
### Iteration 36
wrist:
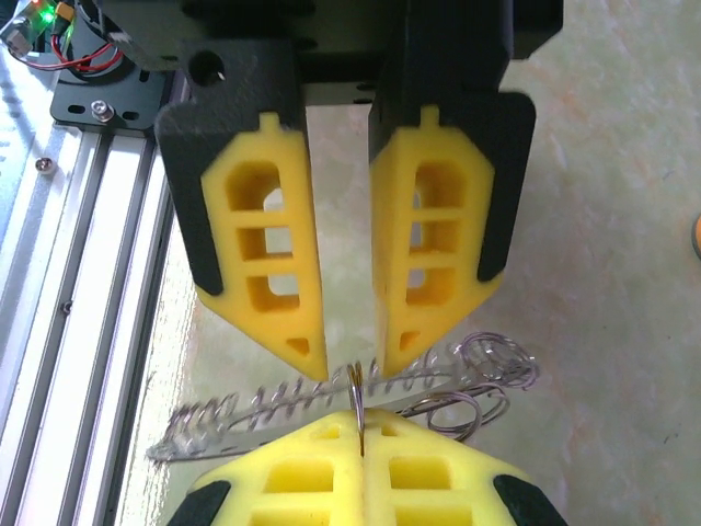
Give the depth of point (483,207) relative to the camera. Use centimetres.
8.7cm.
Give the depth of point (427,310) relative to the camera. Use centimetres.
Its depth is about 9.7cm.
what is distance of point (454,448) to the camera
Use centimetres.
It's about 7.2cm away.
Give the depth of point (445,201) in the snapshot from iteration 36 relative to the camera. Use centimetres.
The depth is 9.4cm.
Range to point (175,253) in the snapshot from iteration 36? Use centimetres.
The depth is 27.3cm.

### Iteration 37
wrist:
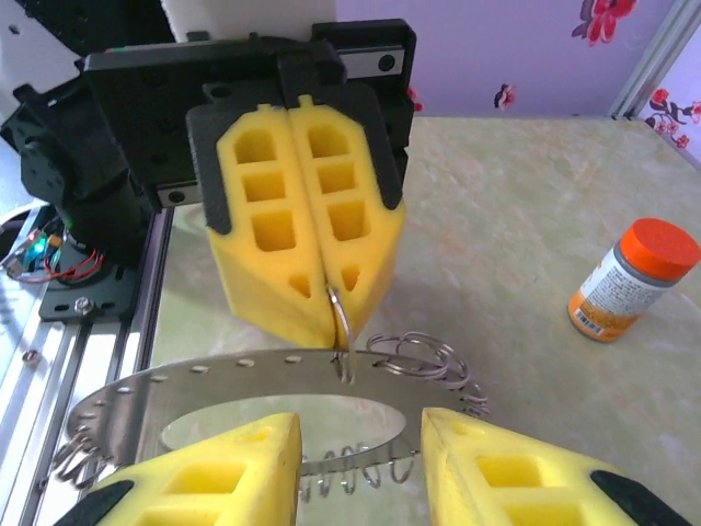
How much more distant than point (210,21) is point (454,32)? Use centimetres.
About 49.4cm.
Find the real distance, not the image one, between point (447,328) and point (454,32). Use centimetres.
Estimated: 47.4cm.
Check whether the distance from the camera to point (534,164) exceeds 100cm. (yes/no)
no

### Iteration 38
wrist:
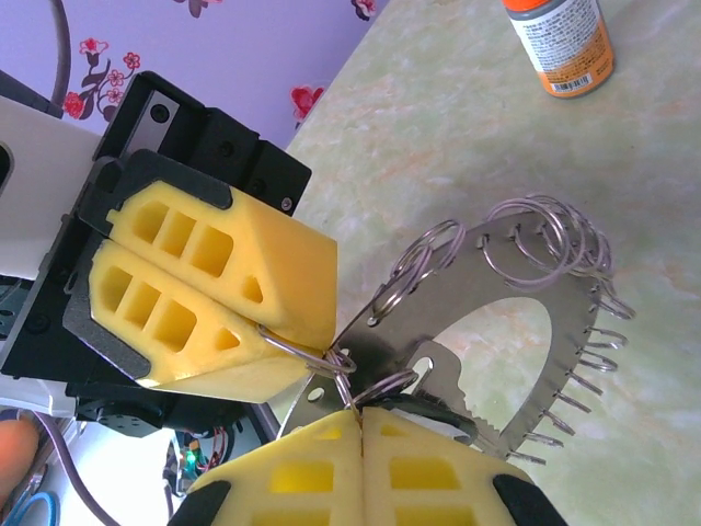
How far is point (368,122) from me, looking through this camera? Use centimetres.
I'd estimate 51.0cm.

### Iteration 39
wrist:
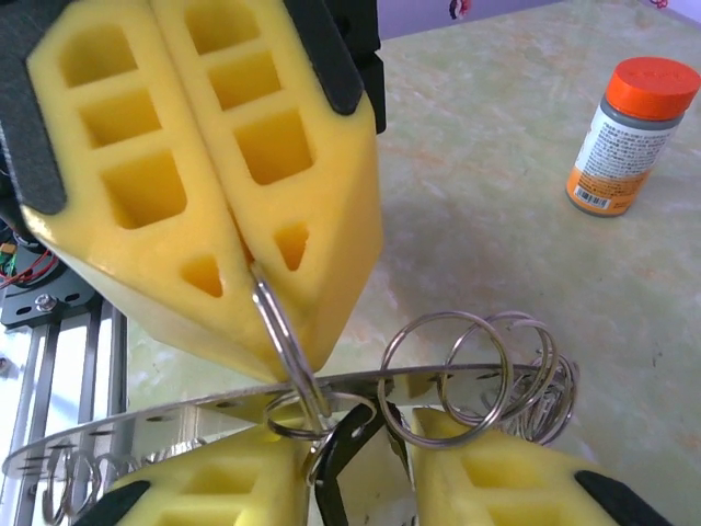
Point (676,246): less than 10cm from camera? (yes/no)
no
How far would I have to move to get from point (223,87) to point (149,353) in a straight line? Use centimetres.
Somewhere around 28.0cm.

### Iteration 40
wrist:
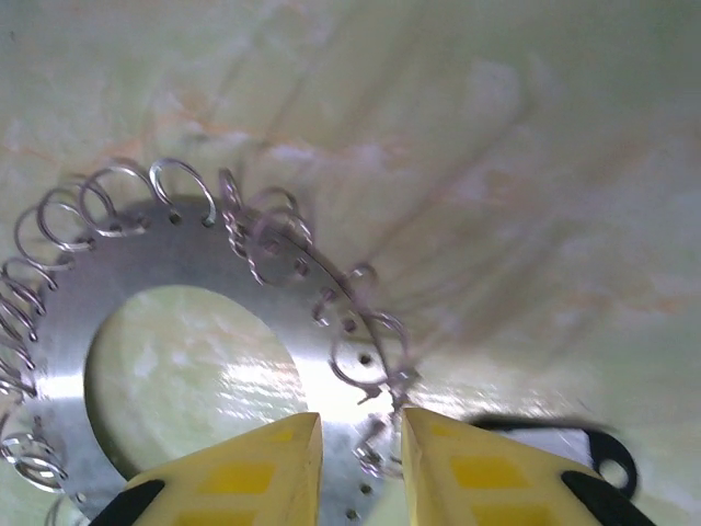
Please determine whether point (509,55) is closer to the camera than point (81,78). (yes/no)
yes
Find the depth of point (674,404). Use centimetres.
That's 11.6cm.
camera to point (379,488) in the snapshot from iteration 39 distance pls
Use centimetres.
It's about 9.2cm away.
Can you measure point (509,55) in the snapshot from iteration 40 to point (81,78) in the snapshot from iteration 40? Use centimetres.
Best guess: 13.6cm.

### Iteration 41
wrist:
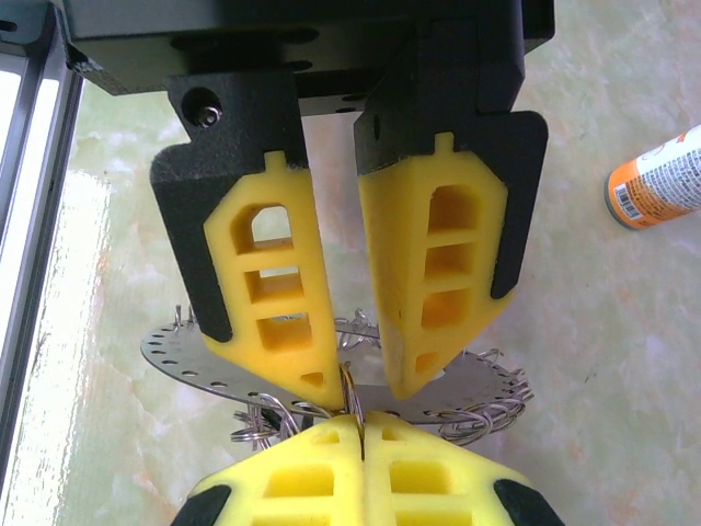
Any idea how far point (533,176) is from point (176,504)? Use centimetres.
22.1cm
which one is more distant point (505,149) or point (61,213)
The farther one is point (61,213).
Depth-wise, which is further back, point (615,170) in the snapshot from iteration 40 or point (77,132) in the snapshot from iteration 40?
Farther: point (77,132) in the snapshot from iteration 40
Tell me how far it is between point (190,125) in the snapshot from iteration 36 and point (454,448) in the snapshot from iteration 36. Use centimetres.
Around 7.3cm, point to point.
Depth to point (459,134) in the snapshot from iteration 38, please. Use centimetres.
I'd estimate 40.2cm.
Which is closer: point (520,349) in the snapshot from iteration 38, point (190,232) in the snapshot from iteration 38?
Point (190,232) in the snapshot from iteration 38, it seems.
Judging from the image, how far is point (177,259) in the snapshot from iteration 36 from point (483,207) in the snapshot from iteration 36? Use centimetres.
My estimate is 23.1cm.
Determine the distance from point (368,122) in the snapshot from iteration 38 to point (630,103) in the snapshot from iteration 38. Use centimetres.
I'd say 28.0cm.
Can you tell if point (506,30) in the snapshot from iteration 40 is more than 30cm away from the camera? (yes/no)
no
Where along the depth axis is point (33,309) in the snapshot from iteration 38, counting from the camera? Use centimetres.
Roughly 12.3cm.
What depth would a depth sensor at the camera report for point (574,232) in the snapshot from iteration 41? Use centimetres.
Looks like 31.9cm.
